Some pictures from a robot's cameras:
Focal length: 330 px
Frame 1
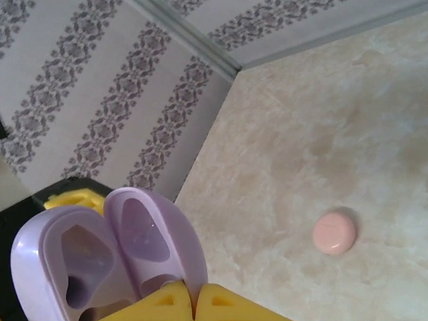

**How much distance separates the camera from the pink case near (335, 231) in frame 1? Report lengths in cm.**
37.1

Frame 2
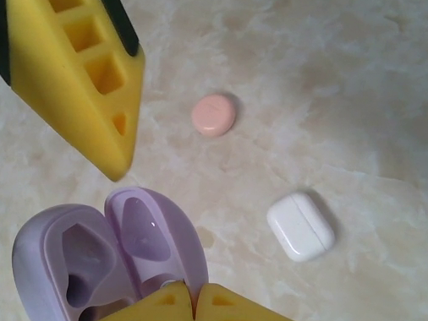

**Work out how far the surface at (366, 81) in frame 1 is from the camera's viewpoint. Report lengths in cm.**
47.4

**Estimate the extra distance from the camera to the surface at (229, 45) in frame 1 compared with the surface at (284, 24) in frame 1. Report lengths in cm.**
15.3

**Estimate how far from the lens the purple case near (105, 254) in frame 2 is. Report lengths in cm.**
8.5

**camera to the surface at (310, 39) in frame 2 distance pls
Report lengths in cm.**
38.9

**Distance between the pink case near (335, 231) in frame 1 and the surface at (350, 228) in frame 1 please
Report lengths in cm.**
1.6

